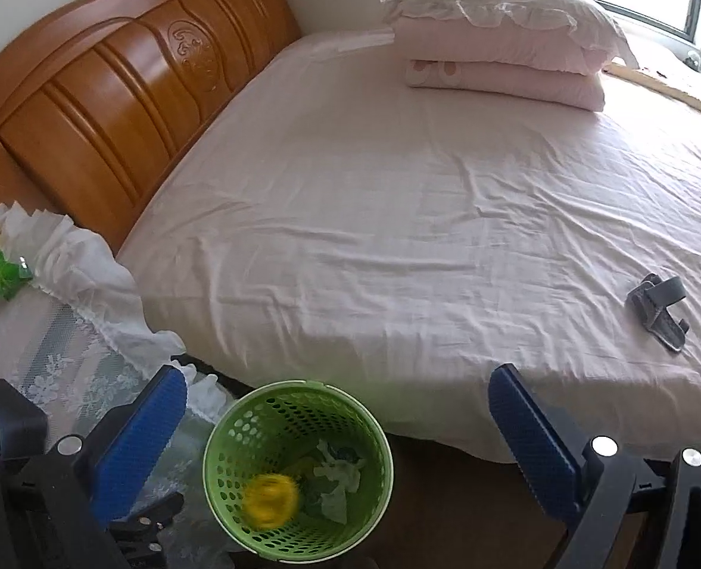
Question: how far away is the surface at [215, 132] from the camera in this shot
(in m) A rough figure will do.
Answer: About 0.98 metres from the camera.

Question: Roughly how far is the surface at [44, 107] from the surface at [602, 290] in the actual scene (m)? A rough figure will do.
Answer: Somewhere around 1.18 metres.

Question: between the surface at [210, 10] and the surface at [170, 479] which is further from camera
Answer: The surface at [210, 10] is farther.

Question: From the camera, how far is the surface at [602, 290] (m)? A rough figure will do.
Answer: Close to 0.55 metres.

Question: Looking from the camera, how much further away is the surface at [532, 81] than the surface at [44, 107] (m)? A rough figure will do.
Answer: 0.33 metres behind.

Question: What depth would a depth sensor at the camera report for the surface at [213, 243] (m)? A rough figure will do.
Answer: Close to 0.72 metres.

